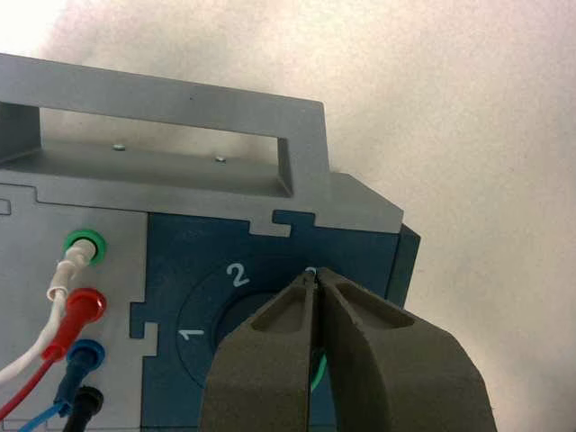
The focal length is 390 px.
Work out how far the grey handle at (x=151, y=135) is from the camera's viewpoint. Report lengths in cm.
21.6 centimetres.
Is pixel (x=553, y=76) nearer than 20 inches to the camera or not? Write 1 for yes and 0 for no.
1
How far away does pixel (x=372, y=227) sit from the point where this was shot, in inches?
6.2 inches.
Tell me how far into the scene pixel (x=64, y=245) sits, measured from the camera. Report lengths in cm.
13.8 centimetres.
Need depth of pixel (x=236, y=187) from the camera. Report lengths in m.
0.151 metres.
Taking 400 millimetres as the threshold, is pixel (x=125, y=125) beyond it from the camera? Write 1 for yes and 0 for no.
0
